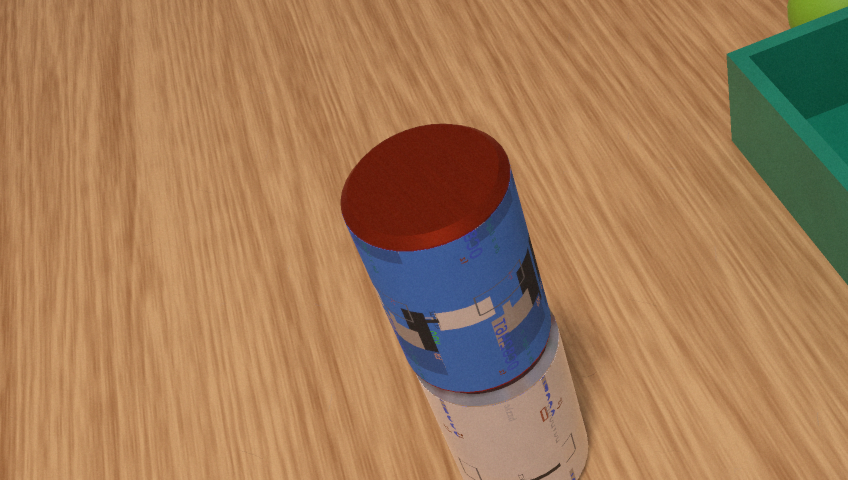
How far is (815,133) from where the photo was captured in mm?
601

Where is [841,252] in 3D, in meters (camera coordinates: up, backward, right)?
(-0.007, -0.607, 0.240)

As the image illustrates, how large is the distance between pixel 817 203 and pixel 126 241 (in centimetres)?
49.7

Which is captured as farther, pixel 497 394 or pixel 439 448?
pixel 439 448

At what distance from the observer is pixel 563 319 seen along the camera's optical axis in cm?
65.3

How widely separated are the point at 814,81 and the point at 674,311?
0.187 meters

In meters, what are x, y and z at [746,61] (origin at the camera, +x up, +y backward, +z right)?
(0.111, -0.656, 0.200)

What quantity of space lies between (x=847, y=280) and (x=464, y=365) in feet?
0.879

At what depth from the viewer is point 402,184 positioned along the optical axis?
443mm

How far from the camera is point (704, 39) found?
2.612 ft

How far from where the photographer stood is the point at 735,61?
2.161ft

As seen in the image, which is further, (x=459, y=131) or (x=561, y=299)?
(x=561, y=299)

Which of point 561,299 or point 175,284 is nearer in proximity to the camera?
point 561,299

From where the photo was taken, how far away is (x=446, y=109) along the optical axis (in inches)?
32.21

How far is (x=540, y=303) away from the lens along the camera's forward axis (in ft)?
1.594

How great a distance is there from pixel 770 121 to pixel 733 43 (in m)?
0.167

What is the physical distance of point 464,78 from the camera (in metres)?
0.838
